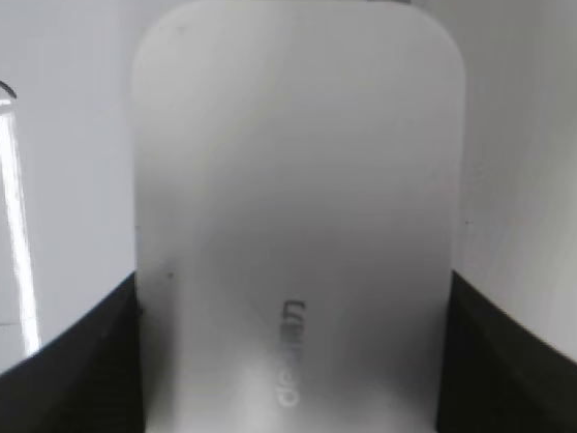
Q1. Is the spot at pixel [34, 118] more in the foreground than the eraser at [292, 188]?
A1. nope

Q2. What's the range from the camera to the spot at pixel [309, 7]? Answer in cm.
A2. about 9.0 centimetres

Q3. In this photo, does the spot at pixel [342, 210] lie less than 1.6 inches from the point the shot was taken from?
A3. nope

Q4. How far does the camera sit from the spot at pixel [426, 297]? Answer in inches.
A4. about 3.9 inches

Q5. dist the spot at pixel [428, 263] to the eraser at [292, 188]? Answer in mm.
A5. about 30 millimetres

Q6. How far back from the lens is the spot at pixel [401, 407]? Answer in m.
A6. about 0.105 metres

